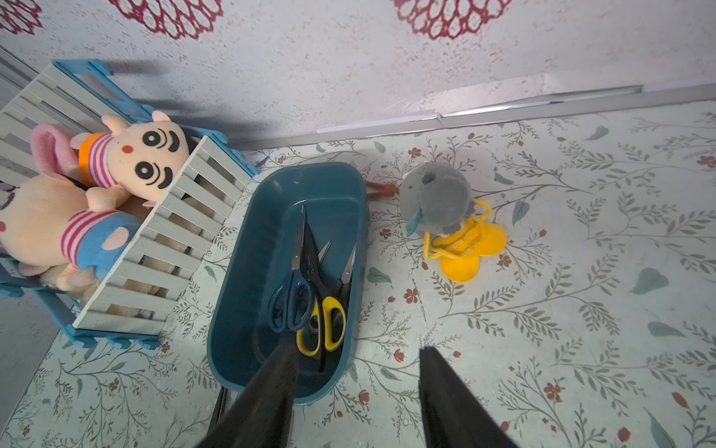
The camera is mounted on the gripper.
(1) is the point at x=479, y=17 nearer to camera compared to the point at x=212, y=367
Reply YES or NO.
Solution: NO
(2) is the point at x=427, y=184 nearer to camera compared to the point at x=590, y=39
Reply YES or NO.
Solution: YES
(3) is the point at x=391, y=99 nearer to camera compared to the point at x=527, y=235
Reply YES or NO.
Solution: NO
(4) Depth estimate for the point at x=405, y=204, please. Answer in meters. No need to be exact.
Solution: 0.28 meters
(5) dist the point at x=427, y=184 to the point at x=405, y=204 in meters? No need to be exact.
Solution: 0.03 meters
